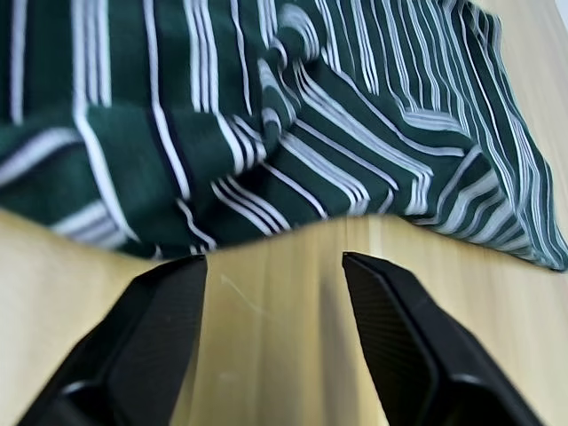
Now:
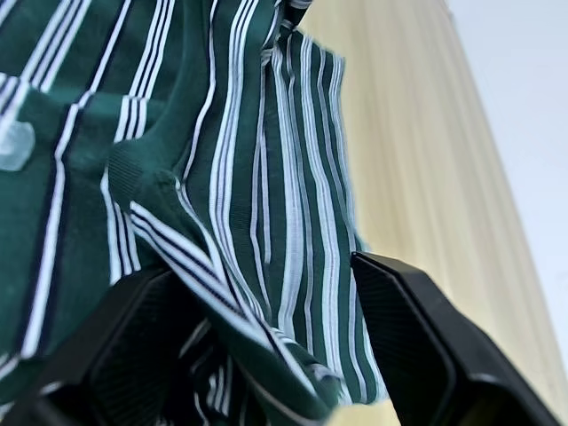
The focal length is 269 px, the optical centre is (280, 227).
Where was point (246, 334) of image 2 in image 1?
moved
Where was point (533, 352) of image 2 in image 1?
out of view
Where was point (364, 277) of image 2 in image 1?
on the gripper
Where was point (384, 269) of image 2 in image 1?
on the gripper
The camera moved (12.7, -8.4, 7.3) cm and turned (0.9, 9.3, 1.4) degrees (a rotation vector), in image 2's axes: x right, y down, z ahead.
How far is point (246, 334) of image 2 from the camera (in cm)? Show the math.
Same point in image 1: it moved, so can't triangulate
Depth by eye ≈ 6.6 cm
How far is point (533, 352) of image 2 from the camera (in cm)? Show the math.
Same point in image 1: out of view, so can't triangulate
Depth by eye ≈ 33.7 cm
